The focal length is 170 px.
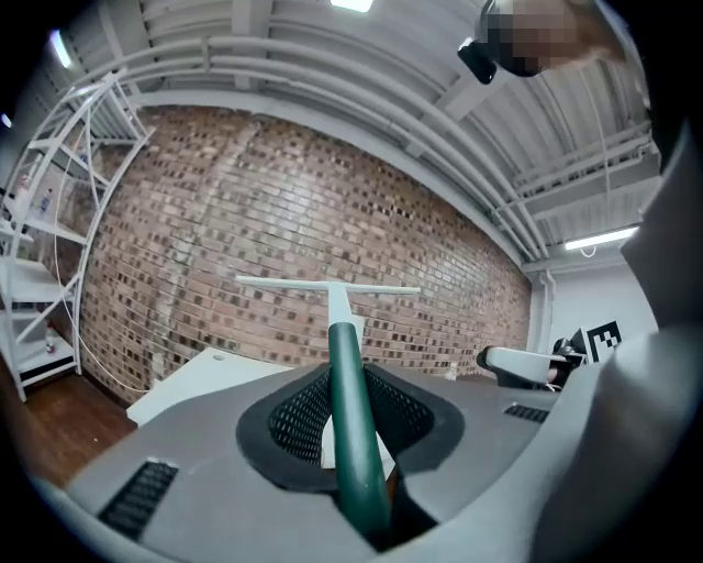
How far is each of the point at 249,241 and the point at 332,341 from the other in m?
0.922

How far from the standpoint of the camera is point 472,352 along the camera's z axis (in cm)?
141.3

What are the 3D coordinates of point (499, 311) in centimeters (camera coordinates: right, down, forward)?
(191.6, 40.6, 168.0)

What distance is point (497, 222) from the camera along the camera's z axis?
1.773m

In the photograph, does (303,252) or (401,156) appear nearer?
(303,252)

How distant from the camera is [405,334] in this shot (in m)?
1.114

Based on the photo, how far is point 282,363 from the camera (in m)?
0.824

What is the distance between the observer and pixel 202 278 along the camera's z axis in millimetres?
718

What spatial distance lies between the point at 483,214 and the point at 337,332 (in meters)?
2.511

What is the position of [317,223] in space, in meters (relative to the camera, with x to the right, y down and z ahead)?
(-0.187, -0.339, 0.965)

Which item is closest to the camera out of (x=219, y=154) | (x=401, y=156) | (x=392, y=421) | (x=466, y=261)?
(x=392, y=421)

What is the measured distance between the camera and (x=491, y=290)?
1.624 meters

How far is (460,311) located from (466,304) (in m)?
0.121

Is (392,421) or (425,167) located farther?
(425,167)

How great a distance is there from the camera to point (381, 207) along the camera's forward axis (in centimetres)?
114.1

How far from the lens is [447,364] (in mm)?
1260

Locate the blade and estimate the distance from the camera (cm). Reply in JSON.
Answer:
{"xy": [338, 301], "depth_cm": 14.1}

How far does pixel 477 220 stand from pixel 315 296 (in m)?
2.003

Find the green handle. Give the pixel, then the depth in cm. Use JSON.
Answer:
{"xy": [348, 411], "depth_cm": 8.0}
